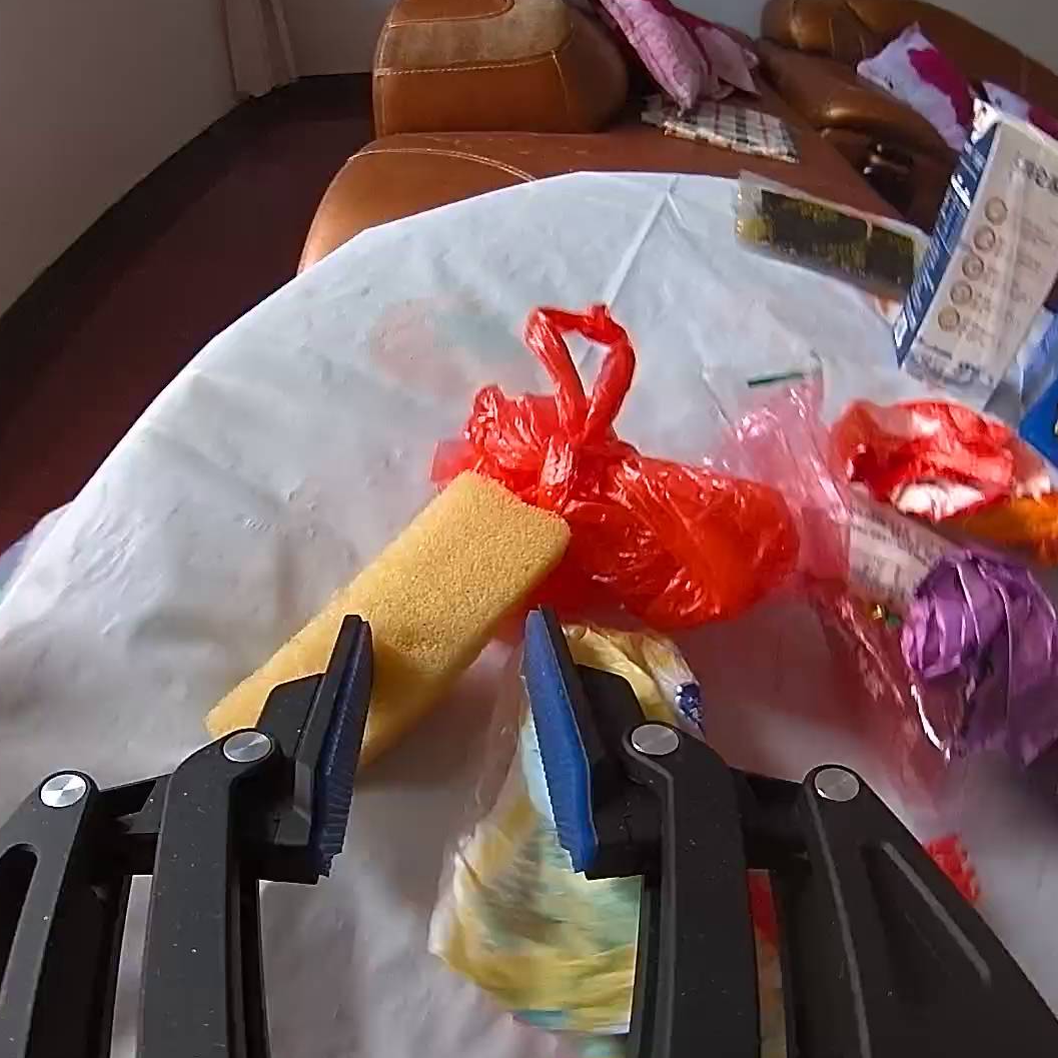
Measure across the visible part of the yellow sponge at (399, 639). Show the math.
Actual span ≈ 3.1 cm
Edges: (347, 585), (449, 692)
Apparent span = √((449 - 347)² + (692 - 585)²) = 148 px
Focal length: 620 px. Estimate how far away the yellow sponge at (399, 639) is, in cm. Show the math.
Distance from the camera = focal length × actual span / apparent span = 620 × 3.1 / 148 = 13.0 cm
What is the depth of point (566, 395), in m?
0.140
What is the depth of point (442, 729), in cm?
14.1
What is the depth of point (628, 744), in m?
0.075
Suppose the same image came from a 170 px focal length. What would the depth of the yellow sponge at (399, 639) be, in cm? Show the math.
Distance from the camera = focal length × actual span / apparent span = 170 × 3.1 / 148 = 3.6 cm
